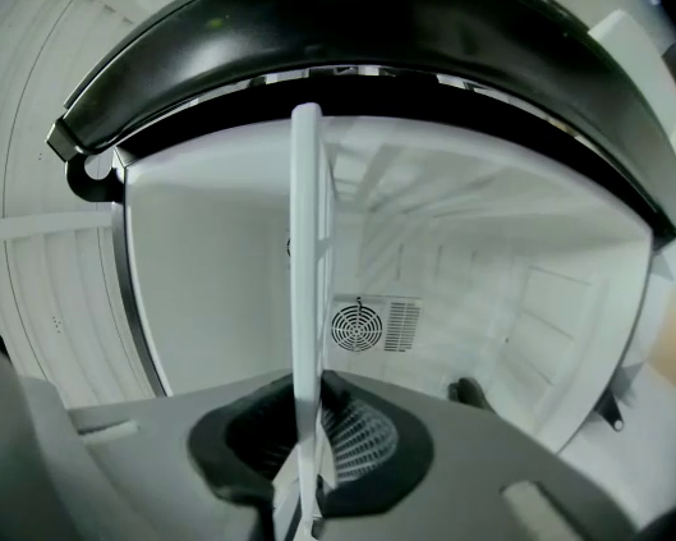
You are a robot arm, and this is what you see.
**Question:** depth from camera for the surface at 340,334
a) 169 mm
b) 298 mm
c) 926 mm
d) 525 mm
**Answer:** b

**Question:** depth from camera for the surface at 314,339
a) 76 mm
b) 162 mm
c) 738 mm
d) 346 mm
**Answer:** a

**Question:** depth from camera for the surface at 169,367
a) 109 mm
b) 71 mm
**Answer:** a

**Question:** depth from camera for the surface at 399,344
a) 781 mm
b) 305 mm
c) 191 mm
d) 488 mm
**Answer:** b

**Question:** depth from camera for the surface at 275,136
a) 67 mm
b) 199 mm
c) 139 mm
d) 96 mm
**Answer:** a

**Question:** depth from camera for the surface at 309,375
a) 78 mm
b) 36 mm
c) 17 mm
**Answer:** a

